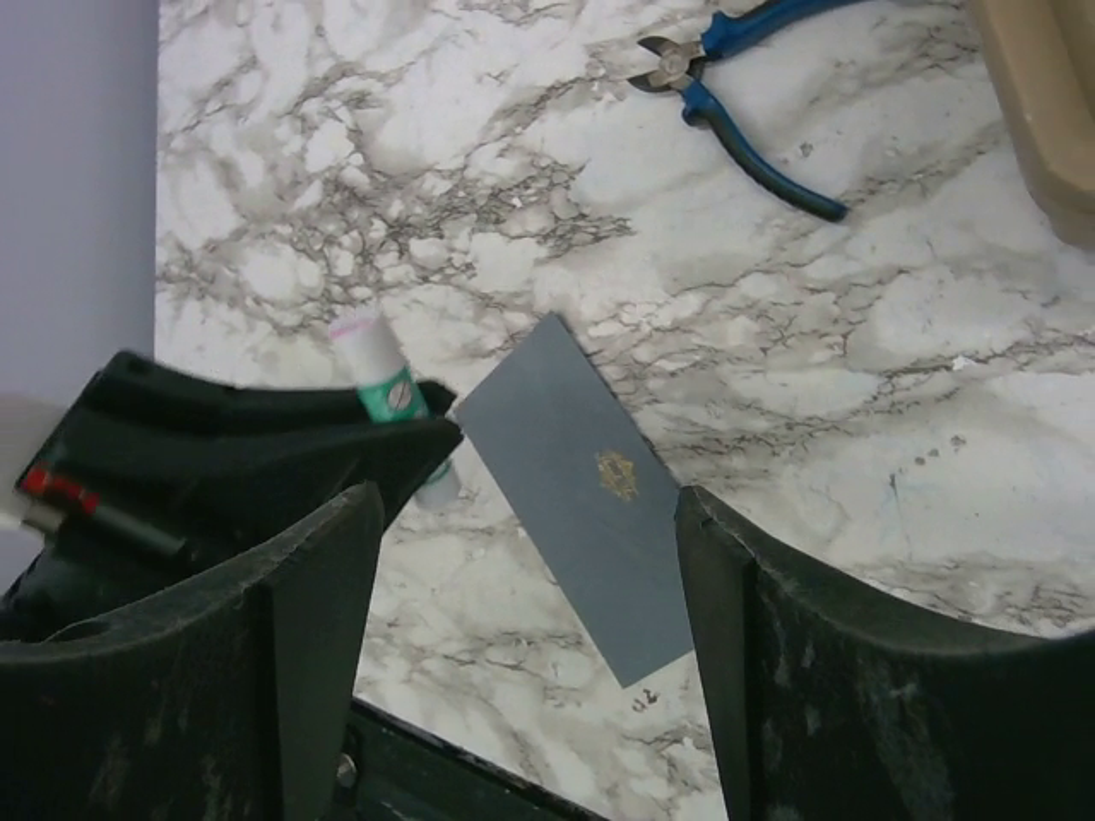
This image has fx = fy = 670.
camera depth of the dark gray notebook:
43.2 cm
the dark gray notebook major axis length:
22.0 cm
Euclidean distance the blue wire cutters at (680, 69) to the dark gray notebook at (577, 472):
24.3 cm
